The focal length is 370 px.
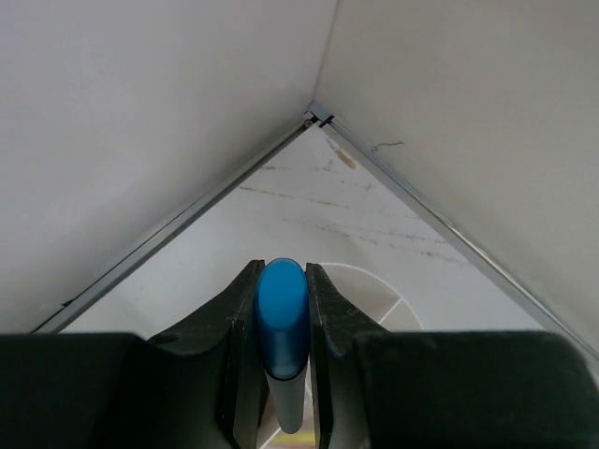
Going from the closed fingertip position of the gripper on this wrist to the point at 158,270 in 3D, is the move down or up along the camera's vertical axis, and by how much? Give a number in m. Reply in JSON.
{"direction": "down", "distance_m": 0.022}

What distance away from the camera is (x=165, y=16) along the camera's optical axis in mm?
212

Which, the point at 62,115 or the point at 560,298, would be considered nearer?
the point at 62,115

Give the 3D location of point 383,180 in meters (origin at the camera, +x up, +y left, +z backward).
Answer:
(0.061, -0.099, -0.448)

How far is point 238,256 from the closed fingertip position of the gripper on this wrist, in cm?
21.9

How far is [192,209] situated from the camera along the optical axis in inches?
14.93

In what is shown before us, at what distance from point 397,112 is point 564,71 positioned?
16.1 cm

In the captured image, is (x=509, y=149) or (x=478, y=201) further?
(x=478, y=201)

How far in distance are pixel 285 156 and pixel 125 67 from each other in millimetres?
219

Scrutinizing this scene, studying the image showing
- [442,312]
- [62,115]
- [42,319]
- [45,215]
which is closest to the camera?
[62,115]

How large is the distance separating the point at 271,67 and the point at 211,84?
7.9 centimetres

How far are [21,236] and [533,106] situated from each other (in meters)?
0.399

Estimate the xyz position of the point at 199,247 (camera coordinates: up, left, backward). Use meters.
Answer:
(-0.017, 0.099, -0.355)

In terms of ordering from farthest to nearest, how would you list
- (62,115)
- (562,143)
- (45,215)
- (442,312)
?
(442,312), (562,143), (45,215), (62,115)

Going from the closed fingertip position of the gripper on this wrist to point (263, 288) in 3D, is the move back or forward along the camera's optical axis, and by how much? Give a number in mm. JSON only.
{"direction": "back", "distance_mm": 42}

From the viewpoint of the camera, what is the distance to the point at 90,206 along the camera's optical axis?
11.11 inches

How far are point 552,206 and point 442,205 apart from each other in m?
0.120

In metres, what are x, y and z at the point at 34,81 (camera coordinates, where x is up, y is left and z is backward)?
(0.073, 0.133, -0.179)

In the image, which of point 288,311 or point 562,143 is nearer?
point 288,311

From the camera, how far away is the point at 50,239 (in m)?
0.273

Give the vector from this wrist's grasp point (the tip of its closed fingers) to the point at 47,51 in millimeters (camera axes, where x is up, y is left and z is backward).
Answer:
(102, 117, -25)

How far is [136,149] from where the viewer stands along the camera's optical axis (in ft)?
0.906

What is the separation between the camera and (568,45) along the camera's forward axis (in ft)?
0.841

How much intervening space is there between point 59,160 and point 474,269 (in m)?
0.409

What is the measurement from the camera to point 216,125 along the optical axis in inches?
13.52

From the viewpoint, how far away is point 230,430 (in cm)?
6.2

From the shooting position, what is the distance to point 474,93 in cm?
32.5
